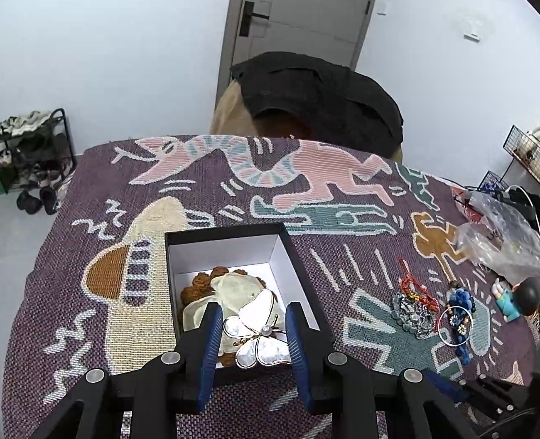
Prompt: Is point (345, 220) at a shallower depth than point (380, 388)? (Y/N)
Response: N

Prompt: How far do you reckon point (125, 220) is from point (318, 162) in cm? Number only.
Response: 31.4

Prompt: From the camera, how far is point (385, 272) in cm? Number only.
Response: 29.5

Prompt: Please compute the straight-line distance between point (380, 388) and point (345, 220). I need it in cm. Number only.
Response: 30.2

